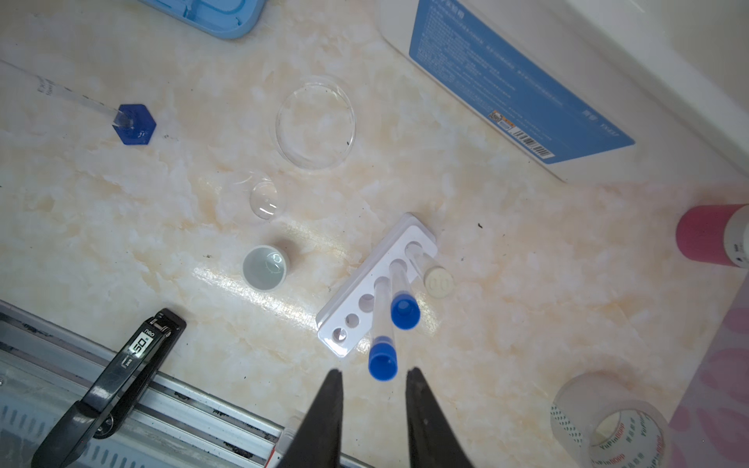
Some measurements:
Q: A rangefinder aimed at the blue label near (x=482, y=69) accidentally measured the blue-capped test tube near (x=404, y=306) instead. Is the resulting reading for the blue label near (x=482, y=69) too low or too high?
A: too low
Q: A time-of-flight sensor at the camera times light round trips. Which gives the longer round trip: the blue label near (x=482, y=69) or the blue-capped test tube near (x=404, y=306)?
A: the blue label
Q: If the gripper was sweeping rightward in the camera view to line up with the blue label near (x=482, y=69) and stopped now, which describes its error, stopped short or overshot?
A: stopped short
